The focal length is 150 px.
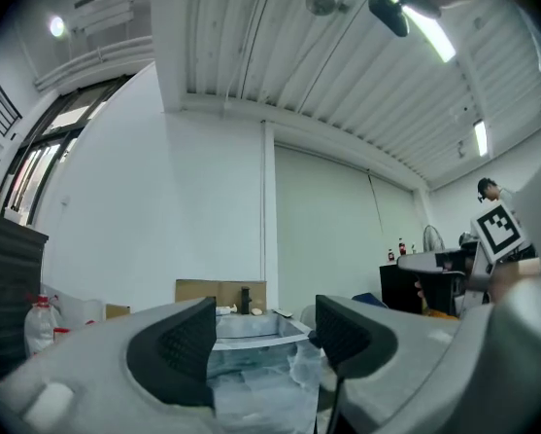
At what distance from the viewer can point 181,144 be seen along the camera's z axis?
1203mm

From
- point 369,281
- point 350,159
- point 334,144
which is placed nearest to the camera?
point 369,281

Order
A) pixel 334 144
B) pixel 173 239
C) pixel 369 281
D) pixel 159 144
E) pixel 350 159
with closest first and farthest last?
pixel 173 239
pixel 159 144
pixel 369 281
pixel 334 144
pixel 350 159

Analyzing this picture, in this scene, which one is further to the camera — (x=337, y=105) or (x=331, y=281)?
(x=337, y=105)

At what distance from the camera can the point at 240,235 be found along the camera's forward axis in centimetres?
107.7

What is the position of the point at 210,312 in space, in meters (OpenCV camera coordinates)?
(-0.039, 0.061, 0.080)

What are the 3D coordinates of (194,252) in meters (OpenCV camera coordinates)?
(-0.529, 0.242, 0.939)

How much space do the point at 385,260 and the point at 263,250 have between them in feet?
6.093

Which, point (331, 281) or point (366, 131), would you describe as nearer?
point (331, 281)

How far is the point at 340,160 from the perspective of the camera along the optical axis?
206.8cm

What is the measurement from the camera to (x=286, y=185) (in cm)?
160.4

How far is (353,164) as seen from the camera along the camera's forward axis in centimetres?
214.3

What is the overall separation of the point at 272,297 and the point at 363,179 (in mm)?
2279

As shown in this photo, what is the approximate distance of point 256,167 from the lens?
53.03 inches

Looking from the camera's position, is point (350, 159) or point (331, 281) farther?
point (350, 159)

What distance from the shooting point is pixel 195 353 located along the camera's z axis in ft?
0.190

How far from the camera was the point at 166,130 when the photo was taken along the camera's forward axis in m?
1.211

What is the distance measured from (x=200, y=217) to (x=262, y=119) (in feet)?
4.493

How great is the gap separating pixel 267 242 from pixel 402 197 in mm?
3262

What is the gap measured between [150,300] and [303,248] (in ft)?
4.406

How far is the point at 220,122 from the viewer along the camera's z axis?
4.709 feet

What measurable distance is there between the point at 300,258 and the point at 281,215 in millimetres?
462

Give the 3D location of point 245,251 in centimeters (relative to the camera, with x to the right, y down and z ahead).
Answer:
(-18.6, 25.2, 104.7)
